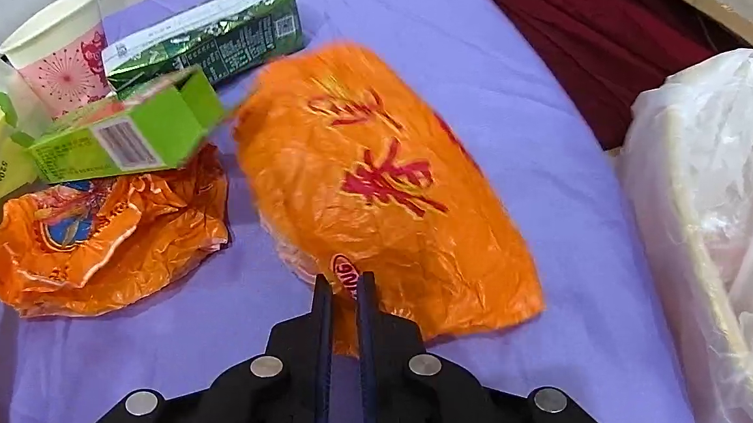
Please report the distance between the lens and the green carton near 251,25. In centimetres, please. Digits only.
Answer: 21.8
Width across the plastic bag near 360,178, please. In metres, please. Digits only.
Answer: 0.077
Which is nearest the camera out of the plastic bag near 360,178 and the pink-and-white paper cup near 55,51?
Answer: plastic bag
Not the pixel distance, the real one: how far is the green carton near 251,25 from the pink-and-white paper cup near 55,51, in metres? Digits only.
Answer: 0.123
